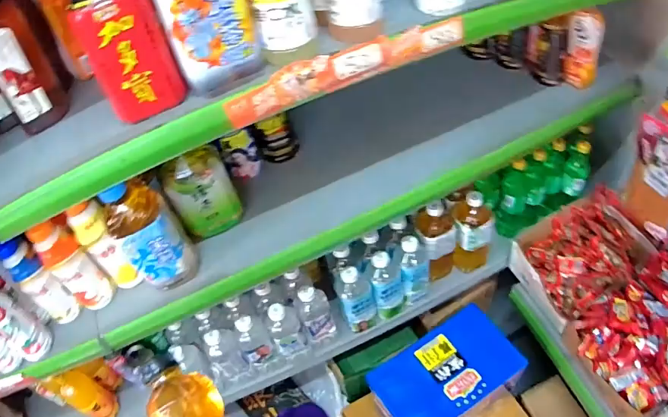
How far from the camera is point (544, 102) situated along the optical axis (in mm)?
837

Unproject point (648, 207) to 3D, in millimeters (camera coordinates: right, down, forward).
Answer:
(619, -4, 767)

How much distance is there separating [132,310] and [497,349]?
687 millimetres

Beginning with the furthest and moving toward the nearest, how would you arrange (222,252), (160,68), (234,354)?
(234,354) → (222,252) → (160,68)

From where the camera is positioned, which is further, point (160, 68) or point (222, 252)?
point (222, 252)

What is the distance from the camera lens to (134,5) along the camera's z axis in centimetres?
39.5

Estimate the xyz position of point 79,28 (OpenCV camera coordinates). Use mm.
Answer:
(-249, -178, 386)

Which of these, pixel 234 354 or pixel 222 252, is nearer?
pixel 222 252

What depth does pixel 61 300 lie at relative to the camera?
2.100 ft

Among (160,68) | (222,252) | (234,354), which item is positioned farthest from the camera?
(234,354)

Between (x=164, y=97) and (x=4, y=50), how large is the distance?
216 millimetres

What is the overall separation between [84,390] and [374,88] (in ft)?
2.701

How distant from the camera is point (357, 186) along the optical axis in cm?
78.2

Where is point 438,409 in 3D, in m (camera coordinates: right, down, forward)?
(0.205, 0.387, 0.826)

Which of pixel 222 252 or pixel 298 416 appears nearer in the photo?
pixel 298 416

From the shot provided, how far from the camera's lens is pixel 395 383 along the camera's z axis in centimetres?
88.9

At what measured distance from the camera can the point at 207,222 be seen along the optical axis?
2.294 feet

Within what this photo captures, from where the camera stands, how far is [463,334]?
908 mm

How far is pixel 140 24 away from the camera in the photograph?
410 millimetres

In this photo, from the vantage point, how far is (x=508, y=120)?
82.2 centimetres

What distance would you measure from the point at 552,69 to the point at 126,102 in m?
0.767

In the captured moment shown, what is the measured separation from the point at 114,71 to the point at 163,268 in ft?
1.021

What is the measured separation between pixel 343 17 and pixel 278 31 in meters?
0.081
